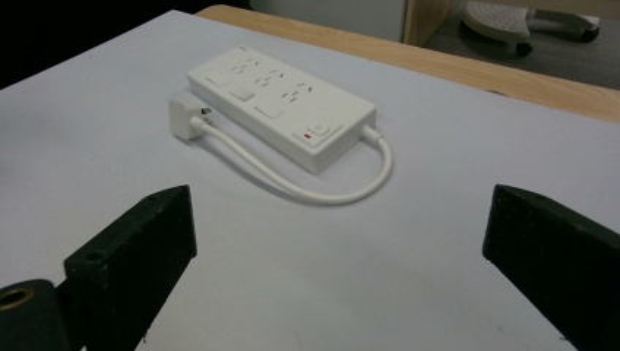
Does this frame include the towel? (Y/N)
N.
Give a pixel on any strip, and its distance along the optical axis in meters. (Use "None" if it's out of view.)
(x=282, y=103), 0.313 m
